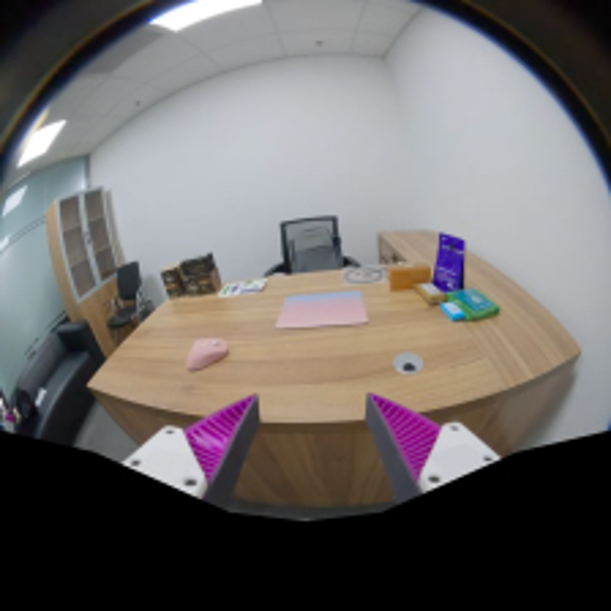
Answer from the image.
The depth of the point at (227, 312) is 80.9 centimetres.
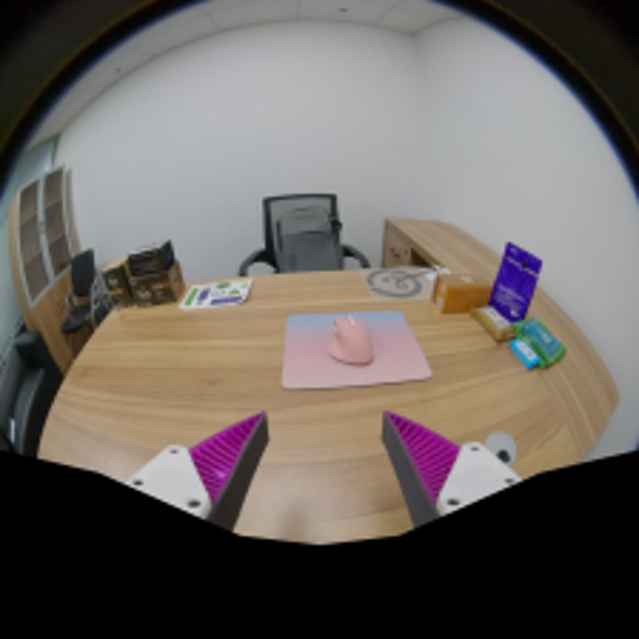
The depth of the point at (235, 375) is 41.8 centimetres.
